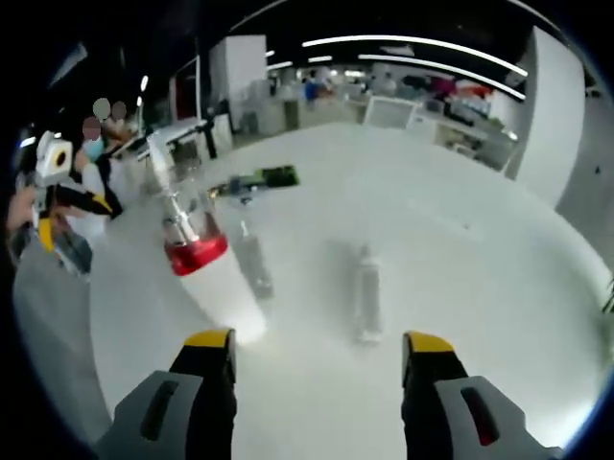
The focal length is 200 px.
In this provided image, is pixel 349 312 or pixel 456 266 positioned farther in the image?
pixel 456 266

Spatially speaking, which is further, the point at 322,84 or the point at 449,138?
the point at 322,84

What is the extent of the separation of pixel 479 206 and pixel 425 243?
237 millimetres

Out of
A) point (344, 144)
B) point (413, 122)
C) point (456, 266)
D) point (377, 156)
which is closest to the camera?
point (456, 266)

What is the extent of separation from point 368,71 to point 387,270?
5.303 m

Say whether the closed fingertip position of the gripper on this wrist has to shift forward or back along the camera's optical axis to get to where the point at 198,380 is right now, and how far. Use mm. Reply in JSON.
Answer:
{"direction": "back", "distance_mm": 75}

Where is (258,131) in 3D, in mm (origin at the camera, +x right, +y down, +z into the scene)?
(-1167, -2076, 3392)

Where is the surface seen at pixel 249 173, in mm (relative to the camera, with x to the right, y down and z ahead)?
(-165, -157, 448)

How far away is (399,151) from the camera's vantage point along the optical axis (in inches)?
22.63

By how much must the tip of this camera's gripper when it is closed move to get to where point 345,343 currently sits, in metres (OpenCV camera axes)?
(0.014, 0.043, 0.046)

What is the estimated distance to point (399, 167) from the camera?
473mm

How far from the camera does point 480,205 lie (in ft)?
1.163

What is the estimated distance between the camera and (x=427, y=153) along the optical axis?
1.923 ft

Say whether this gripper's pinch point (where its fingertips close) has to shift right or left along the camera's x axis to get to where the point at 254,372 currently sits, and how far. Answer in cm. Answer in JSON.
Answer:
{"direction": "left", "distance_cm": 7.0}

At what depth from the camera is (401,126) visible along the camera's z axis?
149.2cm

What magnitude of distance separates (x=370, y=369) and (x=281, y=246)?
0.611 feet

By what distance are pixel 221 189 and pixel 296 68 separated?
16.855ft

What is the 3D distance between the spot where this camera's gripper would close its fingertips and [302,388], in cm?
8.0

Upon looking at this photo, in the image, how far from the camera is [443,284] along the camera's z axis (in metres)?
0.217

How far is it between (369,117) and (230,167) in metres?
1.352

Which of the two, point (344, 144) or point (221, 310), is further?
point (344, 144)

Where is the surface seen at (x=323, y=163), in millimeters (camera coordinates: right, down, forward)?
(11, -190, 481)

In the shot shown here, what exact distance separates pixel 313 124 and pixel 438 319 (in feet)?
9.744

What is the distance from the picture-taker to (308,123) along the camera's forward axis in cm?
261.8

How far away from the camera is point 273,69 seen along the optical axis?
3.467 meters

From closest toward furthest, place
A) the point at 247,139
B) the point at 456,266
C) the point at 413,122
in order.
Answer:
the point at 456,266, the point at 413,122, the point at 247,139

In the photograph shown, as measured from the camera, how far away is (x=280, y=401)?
13.2 cm
